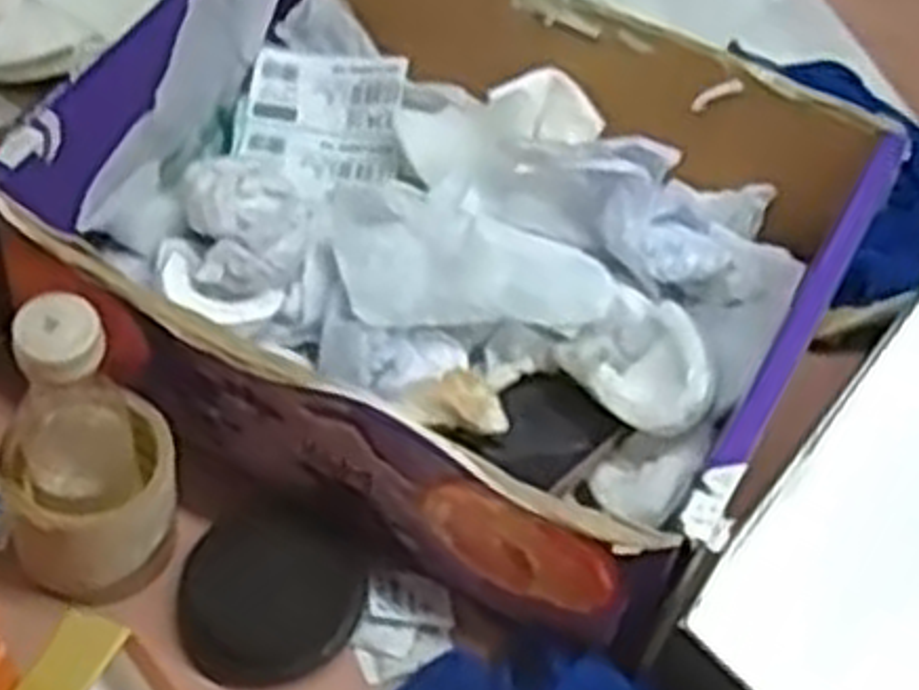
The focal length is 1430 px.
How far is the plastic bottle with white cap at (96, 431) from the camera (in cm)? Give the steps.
Edges: (79, 296), (79, 603)
Physical span ~ 14.9 cm
Span in pixels = 603 - 296 = 307 px
Depth = focal length * physical span / span in pixels = 1430 * 14.9 / 307 = 69.4 cm
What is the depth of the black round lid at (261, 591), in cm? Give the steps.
Edges: (176, 591), (368, 591)
Physical span ~ 10.0 cm
Span in pixels = 368 - 176 = 192 px
Depth = focal length * physical span / span in pixels = 1430 * 10.0 / 192 = 74.5 cm
